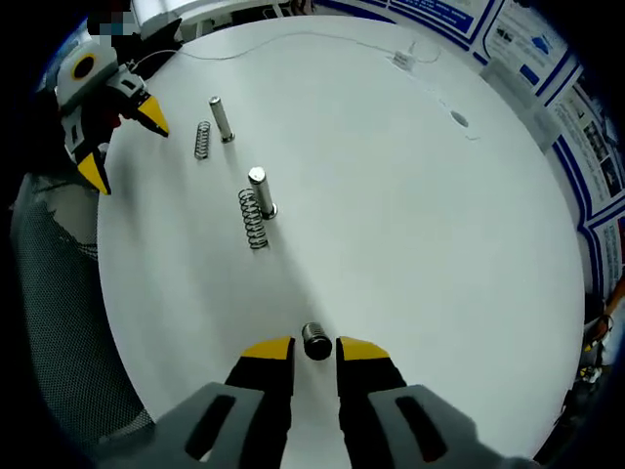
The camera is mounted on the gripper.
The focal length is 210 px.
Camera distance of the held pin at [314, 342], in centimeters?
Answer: 11.1
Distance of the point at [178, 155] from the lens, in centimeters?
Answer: 19.0
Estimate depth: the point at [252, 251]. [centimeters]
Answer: 16.9
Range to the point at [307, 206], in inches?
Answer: 7.2
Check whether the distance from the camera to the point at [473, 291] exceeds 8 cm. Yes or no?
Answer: yes
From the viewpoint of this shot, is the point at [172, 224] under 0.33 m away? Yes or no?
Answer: yes
